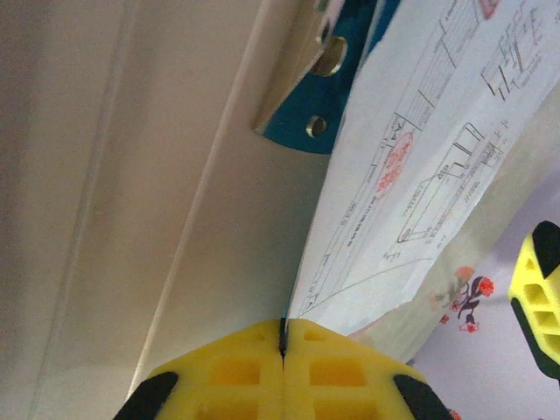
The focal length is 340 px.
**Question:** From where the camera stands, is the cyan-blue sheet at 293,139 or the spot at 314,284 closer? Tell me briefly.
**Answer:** the cyan-blue sheet at 293,139

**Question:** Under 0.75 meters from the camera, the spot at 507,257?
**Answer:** Yes

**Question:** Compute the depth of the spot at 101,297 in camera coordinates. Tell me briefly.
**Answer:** Estimated at 0.069 meters.

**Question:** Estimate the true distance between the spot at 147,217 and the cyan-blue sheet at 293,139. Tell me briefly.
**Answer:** Approximately 0.036 meters.

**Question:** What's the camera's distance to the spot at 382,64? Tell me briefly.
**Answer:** I'd say 0.086 meters.

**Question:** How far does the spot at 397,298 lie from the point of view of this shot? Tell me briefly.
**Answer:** 0.251 meters.

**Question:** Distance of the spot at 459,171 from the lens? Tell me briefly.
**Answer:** I'd say 0.188 meters.

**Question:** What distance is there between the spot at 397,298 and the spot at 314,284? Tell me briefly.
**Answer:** Close to 0.154 meters.

